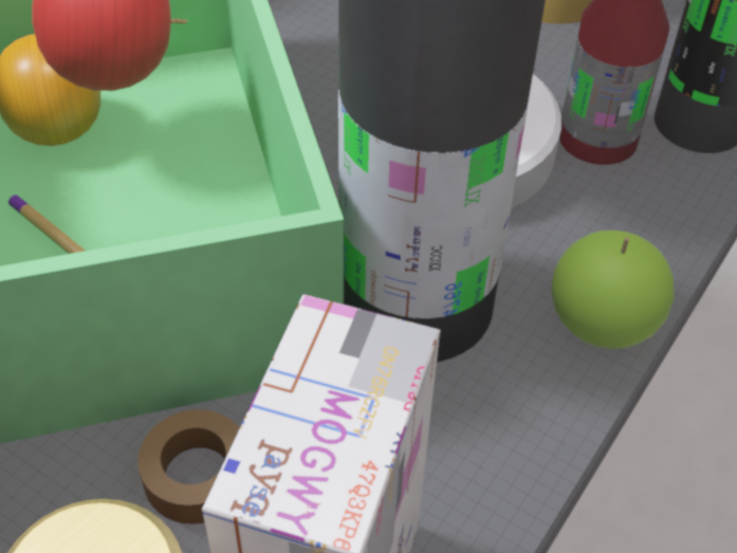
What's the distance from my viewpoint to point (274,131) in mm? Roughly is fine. 608 millimeters
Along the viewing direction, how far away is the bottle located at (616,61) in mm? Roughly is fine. 630 millimeters
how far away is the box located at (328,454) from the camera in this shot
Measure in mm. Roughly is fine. 367 millimeters
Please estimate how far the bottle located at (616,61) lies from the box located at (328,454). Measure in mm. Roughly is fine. 359 millimeters
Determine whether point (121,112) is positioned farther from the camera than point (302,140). Yes
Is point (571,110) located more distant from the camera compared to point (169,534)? Yes
